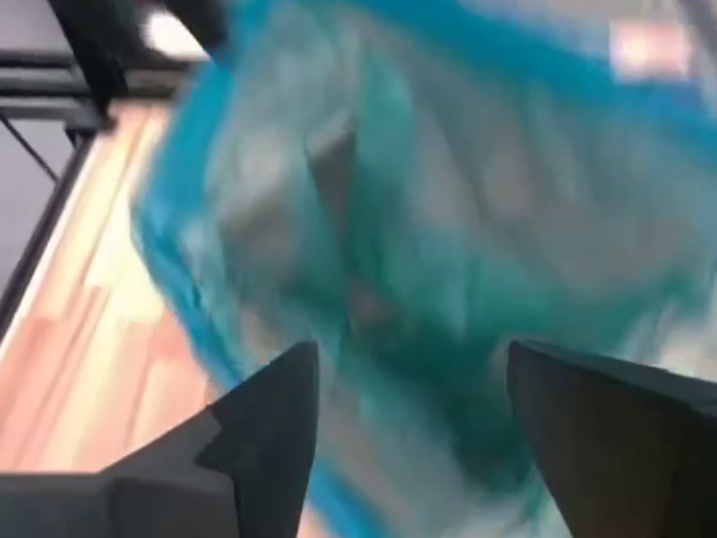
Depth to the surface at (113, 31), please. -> The surface at (113, 31) lies at roughly 17.2 centimeters from the camera.
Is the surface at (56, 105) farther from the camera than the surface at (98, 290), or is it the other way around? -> Of the surface at (56, 105) and the surface at (98, 290), the one with the larger depth is the surface at (56, 105).
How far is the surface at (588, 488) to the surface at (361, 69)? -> Measured point to point, the surface at (588, 488) and the surface at (361, 69) are 21.5 centimeters apart.
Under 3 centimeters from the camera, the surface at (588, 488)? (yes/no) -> no
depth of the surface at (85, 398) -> In this image, the depth of the surface at (85, 398) is roughly 45.1 centimeters.
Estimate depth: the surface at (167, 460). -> In camera coordinates, the surface at (167, 460) has a depth of 6.3 centimeters.
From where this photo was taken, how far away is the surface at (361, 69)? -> The image puts the surface at (361, 69) at a depth of 24.7 centimeters.
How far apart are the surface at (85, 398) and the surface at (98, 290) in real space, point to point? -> The estimated distance from the surface at (98, 290) to the surface at (85, 398) is 10.9 centimeters.
